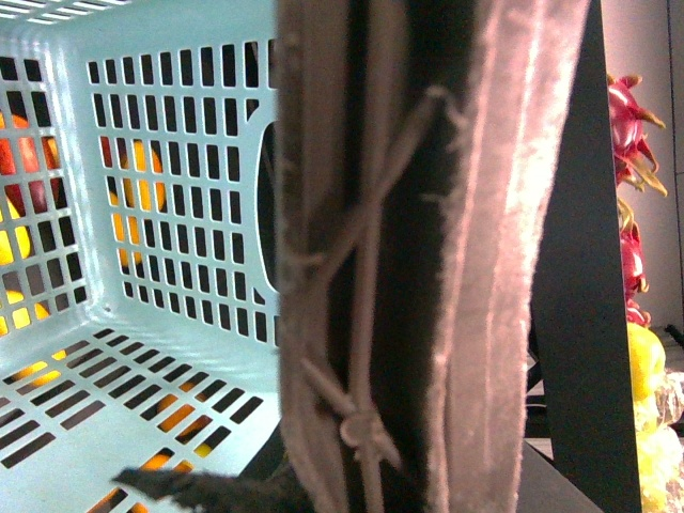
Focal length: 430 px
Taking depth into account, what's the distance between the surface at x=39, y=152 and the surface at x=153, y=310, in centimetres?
14 cm
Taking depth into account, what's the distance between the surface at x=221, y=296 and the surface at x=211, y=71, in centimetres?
16 cm
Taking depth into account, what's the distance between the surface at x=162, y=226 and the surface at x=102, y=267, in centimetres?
7 cm
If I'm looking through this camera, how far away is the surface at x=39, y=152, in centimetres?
29 cm
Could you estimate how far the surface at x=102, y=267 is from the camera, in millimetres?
345 mm
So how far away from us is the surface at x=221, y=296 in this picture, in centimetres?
32 cm
